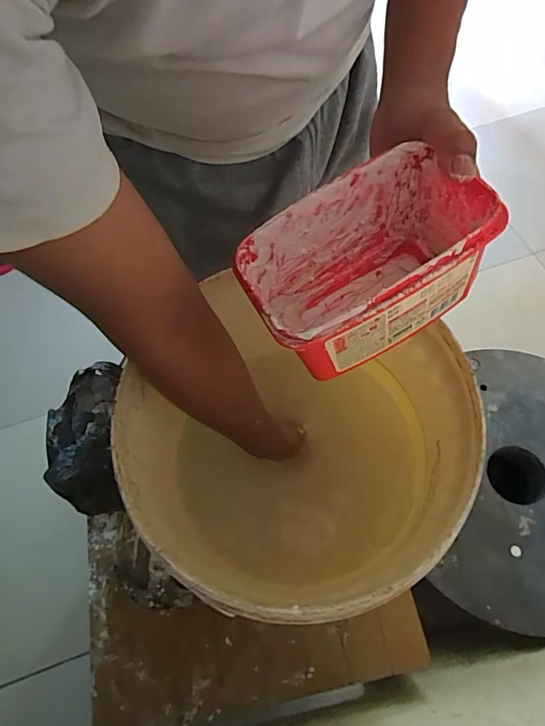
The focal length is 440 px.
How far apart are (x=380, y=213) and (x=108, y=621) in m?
0.625

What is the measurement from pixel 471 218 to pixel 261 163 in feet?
0.901

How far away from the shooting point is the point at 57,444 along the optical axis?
654 mm

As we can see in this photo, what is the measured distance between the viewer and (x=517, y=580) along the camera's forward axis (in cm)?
71.0

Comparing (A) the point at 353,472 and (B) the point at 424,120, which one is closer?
(B) the point at 424,120

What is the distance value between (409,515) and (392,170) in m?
0.350

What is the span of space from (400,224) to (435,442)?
0.223 meters

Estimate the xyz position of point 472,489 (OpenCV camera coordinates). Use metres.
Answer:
(0.151, 0.096, 0.334)

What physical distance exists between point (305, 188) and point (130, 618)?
24.06 inches

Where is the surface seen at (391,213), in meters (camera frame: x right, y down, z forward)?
(0.092, -0.116, 0.341)

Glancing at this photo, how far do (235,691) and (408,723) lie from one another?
0.215 m

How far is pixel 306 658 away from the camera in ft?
1.941

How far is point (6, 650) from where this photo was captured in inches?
38.80

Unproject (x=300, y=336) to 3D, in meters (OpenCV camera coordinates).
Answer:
(0.016, -0.015, 0.256)

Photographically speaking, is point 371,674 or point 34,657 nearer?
point 371,674

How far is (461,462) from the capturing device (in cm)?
37.1

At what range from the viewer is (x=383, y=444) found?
1.665ft

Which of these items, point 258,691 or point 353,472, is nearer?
point 353,472

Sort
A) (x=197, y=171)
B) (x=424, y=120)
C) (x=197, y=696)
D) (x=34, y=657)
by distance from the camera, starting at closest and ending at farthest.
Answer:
1. (x=424, y=120)
2. (x=197, y=171)
3. (x=197, y=696)
4. (x=34, y=657)

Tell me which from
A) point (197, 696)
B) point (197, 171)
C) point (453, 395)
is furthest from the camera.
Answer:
point (197, 696)

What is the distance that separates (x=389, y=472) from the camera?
1.634 feet

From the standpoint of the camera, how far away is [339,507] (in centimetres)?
48.4

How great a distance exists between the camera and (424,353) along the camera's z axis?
1.421ft
